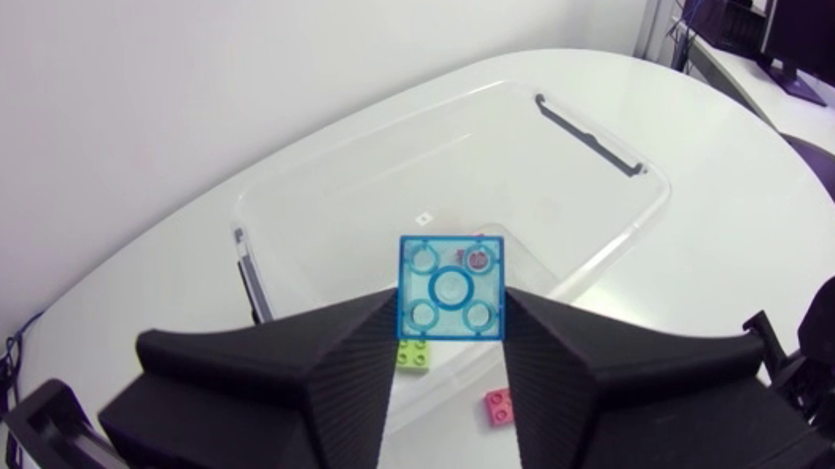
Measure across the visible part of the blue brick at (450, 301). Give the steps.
Real span ≈ 3.1 cm
Opposite edges: (450, 236), (450, 341)
Span in the image = 341 − 236 = 105 px
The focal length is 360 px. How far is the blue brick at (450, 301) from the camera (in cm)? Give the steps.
Depth = focal length × real span ÷ span in the image = 360 × 3.1 ÷ 105 = 10.6 cm
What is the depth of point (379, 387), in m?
0.078
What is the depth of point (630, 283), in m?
0.372
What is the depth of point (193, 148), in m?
0.435
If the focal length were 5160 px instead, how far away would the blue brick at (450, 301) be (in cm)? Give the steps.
Depth = focal length × real span ÷ span in the image = 5160 × 3.1 ÷ 105 = 152.3 cm
